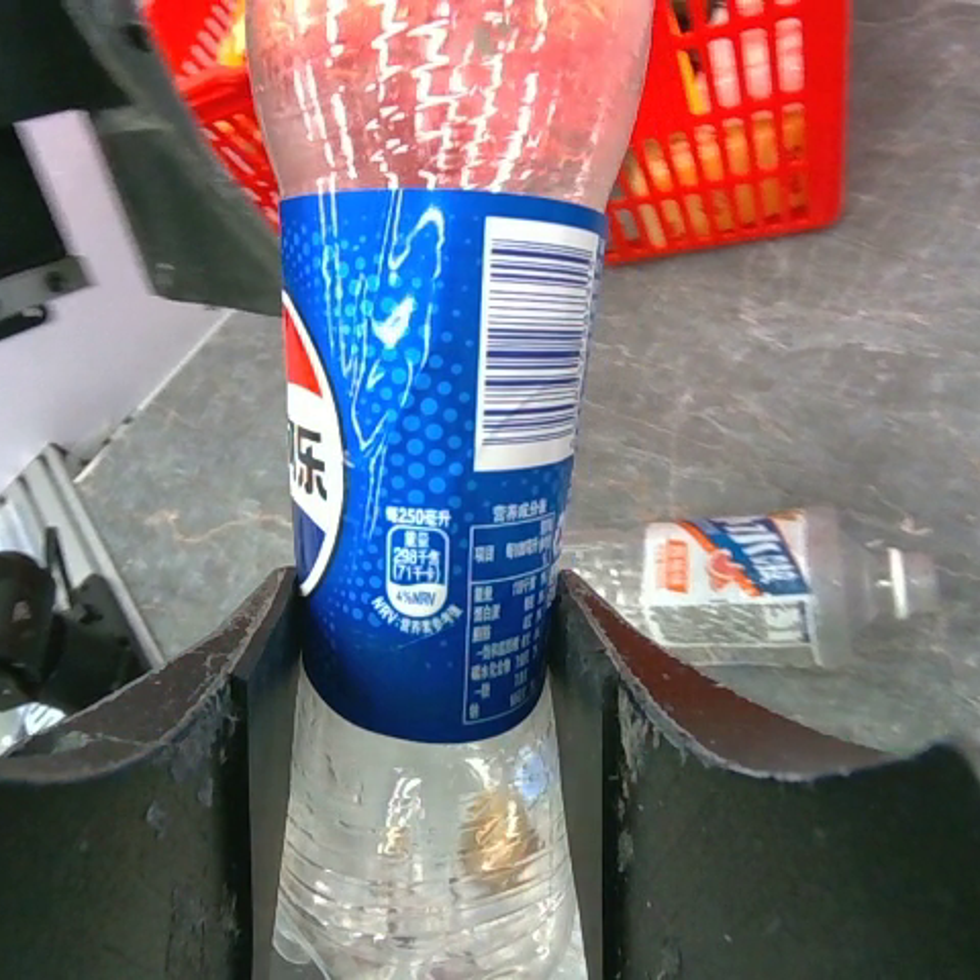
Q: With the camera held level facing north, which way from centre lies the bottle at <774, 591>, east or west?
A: east
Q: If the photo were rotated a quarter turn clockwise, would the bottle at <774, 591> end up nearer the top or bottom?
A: bottom
